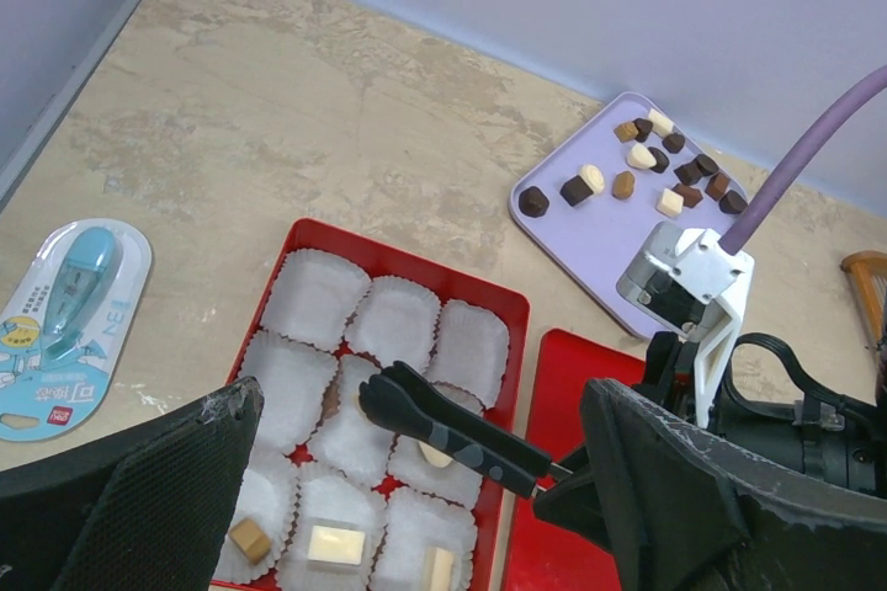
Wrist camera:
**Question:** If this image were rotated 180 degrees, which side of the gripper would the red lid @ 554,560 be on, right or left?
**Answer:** left

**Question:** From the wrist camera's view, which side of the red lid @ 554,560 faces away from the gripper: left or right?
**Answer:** right

